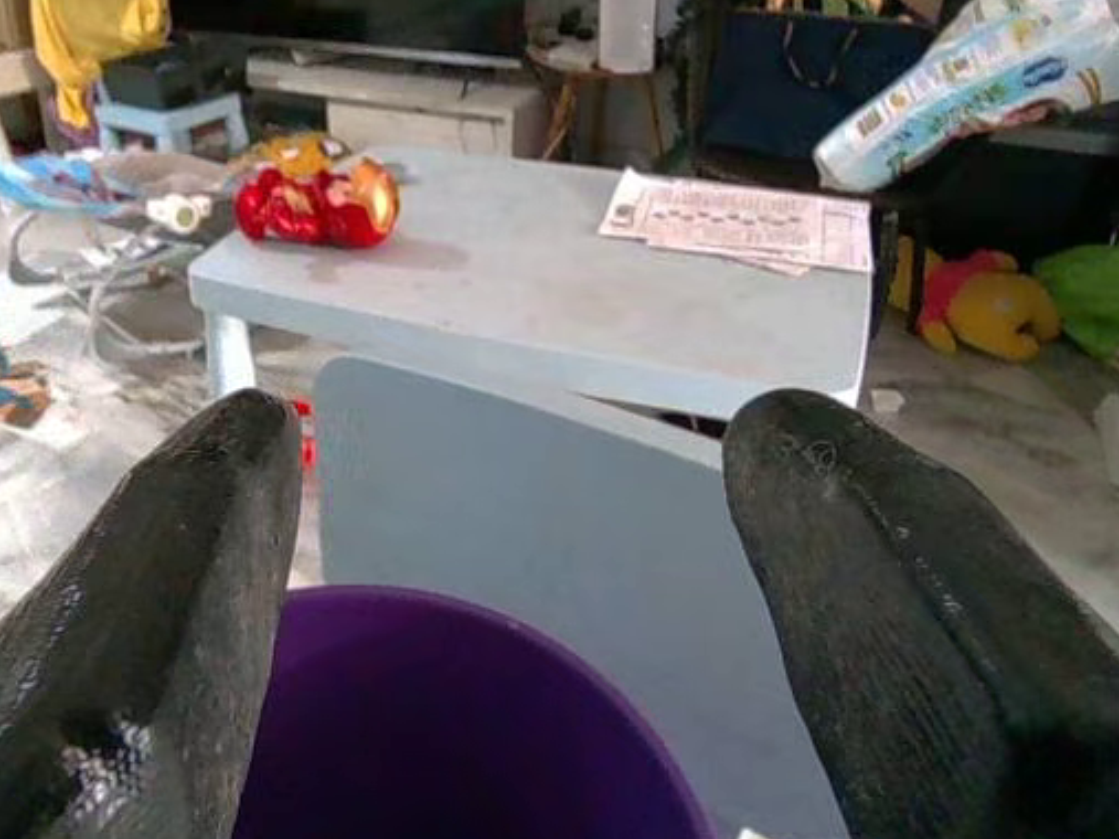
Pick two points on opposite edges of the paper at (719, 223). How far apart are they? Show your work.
Physical size ≈ 31.2 cm
Opposite edges: (609, 208), (871, 244)
Size in pixels = √((871 - 609)² + (244 - 208)²) = 264 px
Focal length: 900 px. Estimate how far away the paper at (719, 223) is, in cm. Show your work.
Depth = focal length · physical size / size in pixels = 900 · 31.2 / 264 = 106.4 cm
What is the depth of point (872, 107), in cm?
133.3
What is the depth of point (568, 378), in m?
0.860
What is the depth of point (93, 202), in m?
1.798
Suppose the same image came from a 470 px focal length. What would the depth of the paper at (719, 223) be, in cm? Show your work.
Depth = focal length · physical size / size in pixels = 470 · 31.2 / 264 = 55.5 cm
